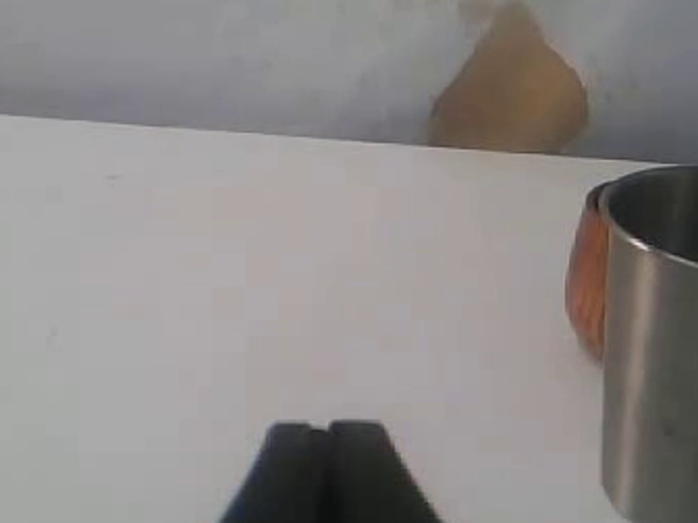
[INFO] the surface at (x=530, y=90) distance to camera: 0.72 m
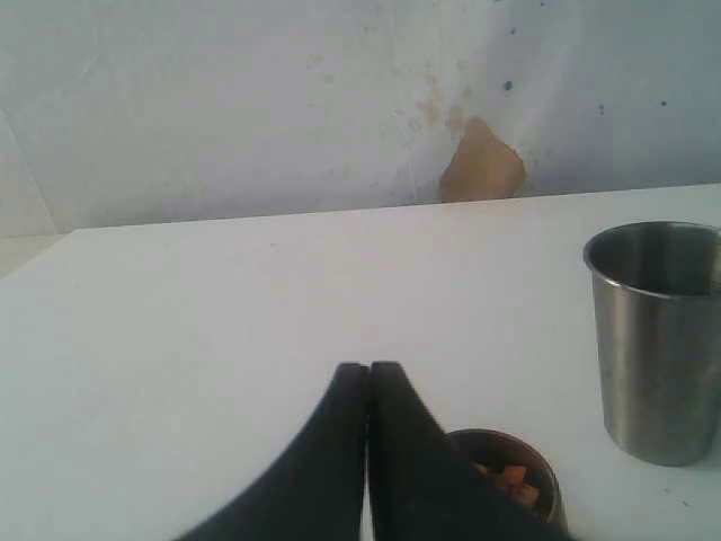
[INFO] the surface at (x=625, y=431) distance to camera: 0.33 m
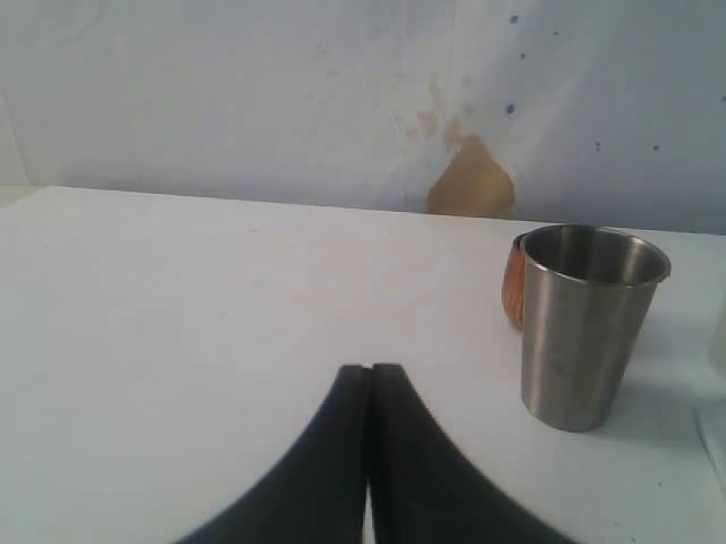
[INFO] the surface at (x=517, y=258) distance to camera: 0.43 m
